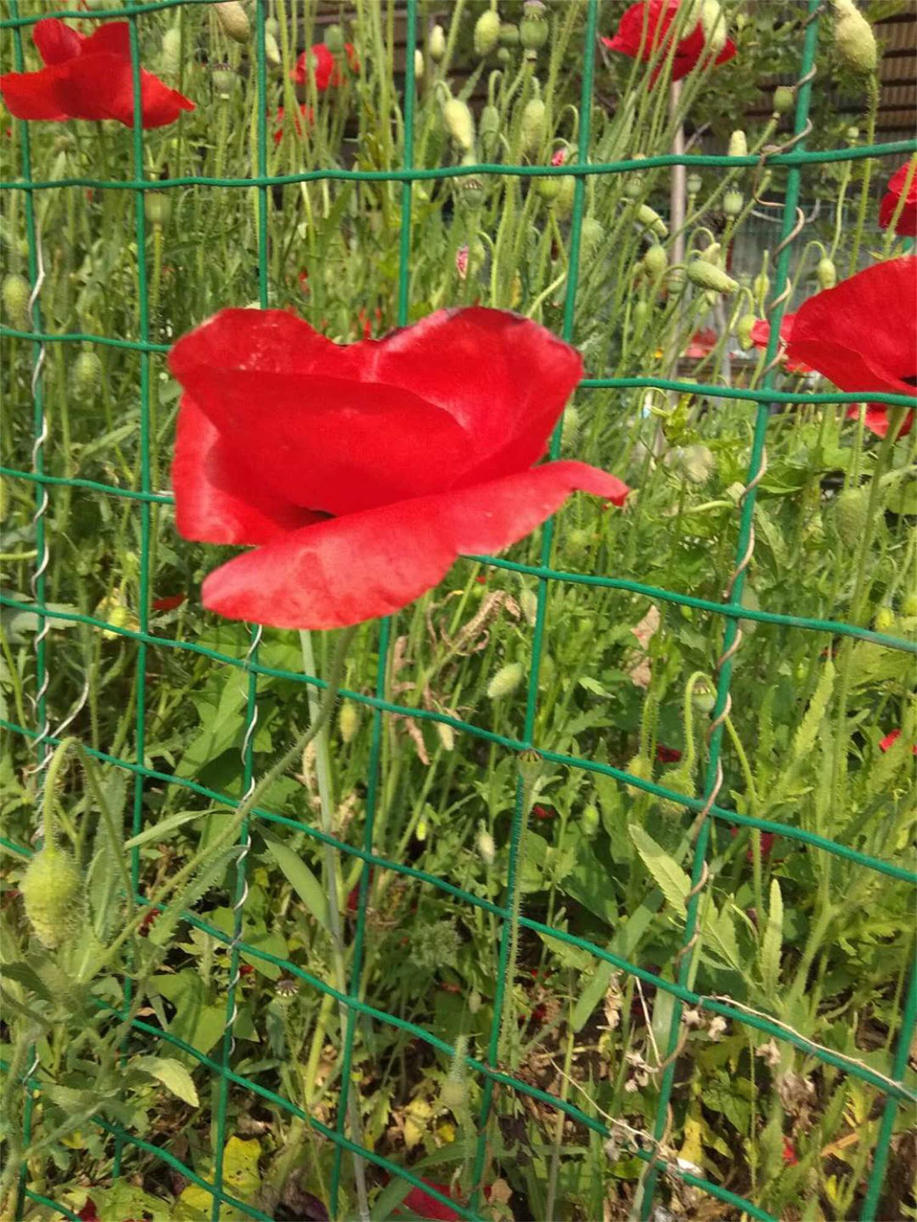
Question: The curved red petal located at (390, 550), length end to end?
Answer: 0.079 meters

Question: what length is the green seed pod located at (52, 896)
Answer: 0.026 meters

Question: Let's figure out how wide the green seed pod located at (52, 896) is.
Answer: 0.015 meters

